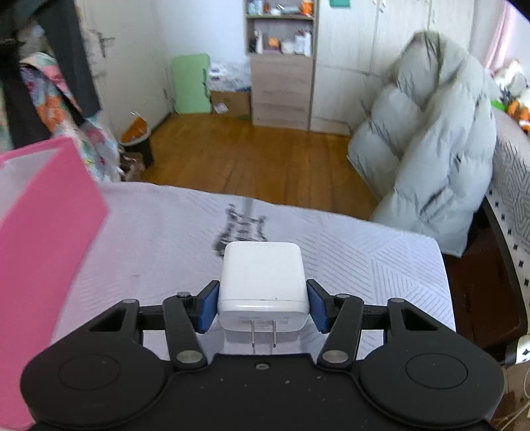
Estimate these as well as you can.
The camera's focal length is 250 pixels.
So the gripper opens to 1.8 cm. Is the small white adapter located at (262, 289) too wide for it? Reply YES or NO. YES
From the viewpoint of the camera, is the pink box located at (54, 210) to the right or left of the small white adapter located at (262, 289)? left
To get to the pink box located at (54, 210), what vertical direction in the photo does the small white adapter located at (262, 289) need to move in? up
